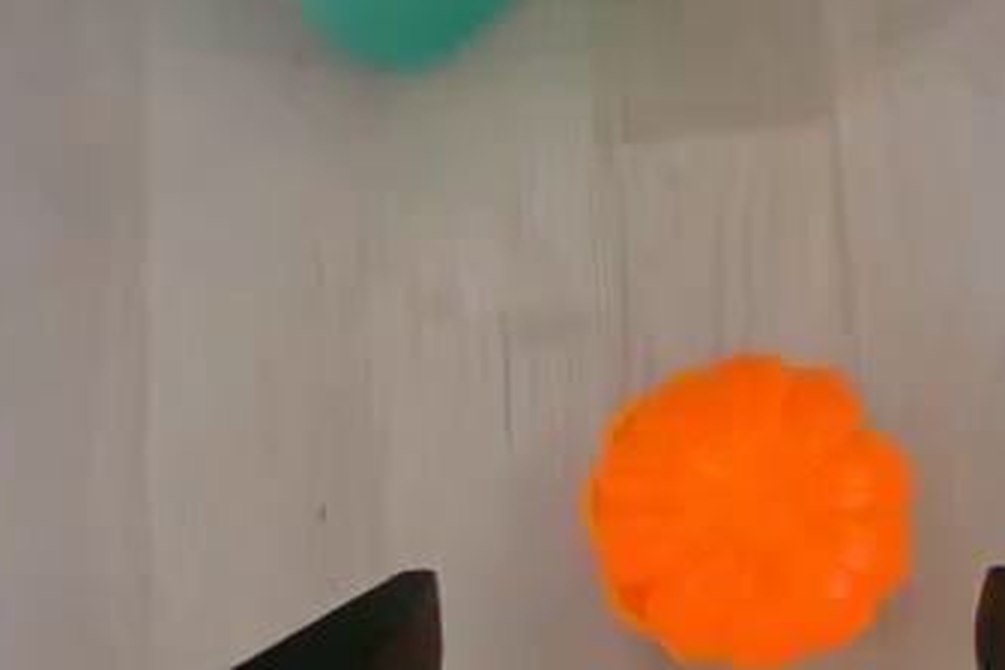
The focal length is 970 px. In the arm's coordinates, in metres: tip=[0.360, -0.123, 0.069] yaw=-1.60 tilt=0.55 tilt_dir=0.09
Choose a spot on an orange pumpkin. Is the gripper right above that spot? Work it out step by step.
Orange pumpkin: pixel (746, 501)
Spot straight below the gripper: (684, 627)
Error right in the picture ~ 0.009 m
Error up in the picture ~ 0.019 m
Picture right, in the arm's axes = (cos(yaw), sin(yaw)) = (cos(-1.60), sin(-1.60)) = (-0.029, -1.000)
Picture up, in the arm's axes = (-sin(yaw), cos(yaw)) = (1.000, -0.029)
Move = error right * picture right + error up * picture up = 0.009 * (-0.029, -1.000) + 0.019 * (1.000, -0.029) = (0.019, -0.010) m
Goal = tip + move = (0.360, -0.123) + (0.019, -0.010) = (0.379, -0.133) m
Length of the move = sqrt(0.019**2 + (-0.010)**2) = 0.021 m
Lined up (within 0.02 m)? 0.021 >= 0.02, so no
